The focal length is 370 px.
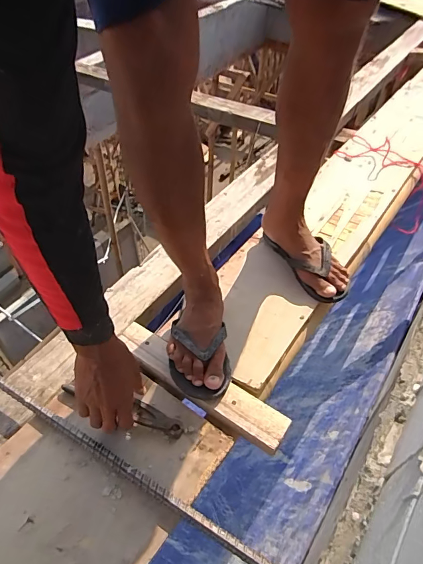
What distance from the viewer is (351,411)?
114.2cm

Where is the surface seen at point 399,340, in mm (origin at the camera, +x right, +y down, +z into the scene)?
(625, 204, 1274)

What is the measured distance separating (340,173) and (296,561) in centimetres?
103.8

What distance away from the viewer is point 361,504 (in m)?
0.611

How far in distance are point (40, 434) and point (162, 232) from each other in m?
0.374

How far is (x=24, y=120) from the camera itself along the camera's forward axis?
25.2 centimetres

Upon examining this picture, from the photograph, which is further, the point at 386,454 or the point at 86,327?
the point at 386,454

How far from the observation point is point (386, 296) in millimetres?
1580

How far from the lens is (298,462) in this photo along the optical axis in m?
1.120

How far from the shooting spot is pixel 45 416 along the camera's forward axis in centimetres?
56.5

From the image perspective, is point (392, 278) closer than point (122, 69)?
No

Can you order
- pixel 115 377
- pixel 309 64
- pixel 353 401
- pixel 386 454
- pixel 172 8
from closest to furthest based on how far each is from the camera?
pixel 172 8
pixel 115 377
pixel 309 64
pixel 386 454
pixel 353 401

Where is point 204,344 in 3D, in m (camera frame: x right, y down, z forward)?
(-0.013, 0.107, 0.619)

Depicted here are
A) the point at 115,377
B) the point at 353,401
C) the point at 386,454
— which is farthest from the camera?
the point at 353,401

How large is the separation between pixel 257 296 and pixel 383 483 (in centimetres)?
40.8

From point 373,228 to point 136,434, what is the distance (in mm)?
739

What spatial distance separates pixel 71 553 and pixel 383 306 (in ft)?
4.645

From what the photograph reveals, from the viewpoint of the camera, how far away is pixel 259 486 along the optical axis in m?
1.146

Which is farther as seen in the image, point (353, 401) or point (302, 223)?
point (353, 401)

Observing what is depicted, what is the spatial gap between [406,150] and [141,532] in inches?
47.56

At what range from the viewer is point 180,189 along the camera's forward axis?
532 mm

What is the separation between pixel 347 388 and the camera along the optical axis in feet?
4.115

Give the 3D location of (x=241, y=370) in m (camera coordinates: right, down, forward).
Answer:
(0.053, 0.161, 0.655)
